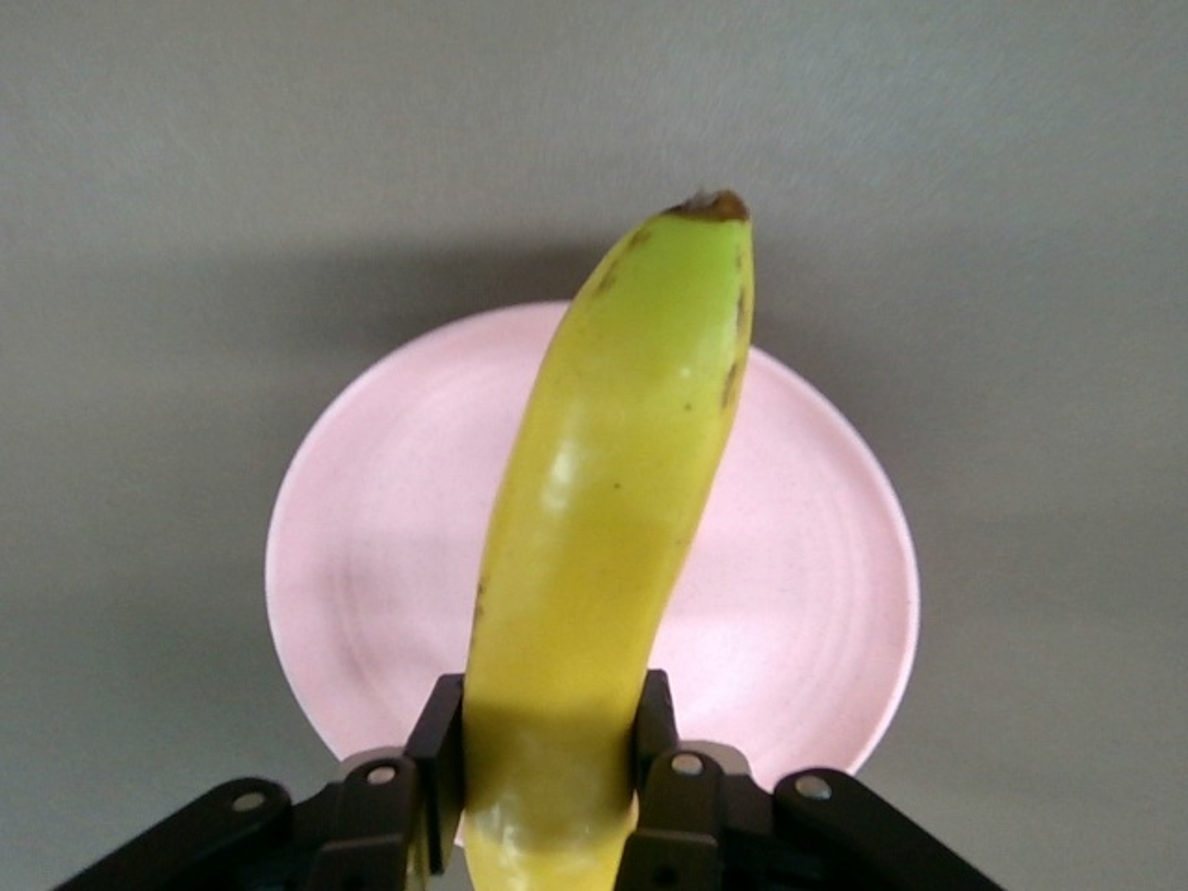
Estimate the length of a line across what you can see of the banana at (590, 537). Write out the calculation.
Real span ≈ 3.5 cm
Edges: (491, 513), (682, 560)
Span in pixels = √((682 - 491)² + (560 - 513)²) = 197 px
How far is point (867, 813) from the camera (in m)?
0.102
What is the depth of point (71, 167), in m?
0.212
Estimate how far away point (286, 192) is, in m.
0.209
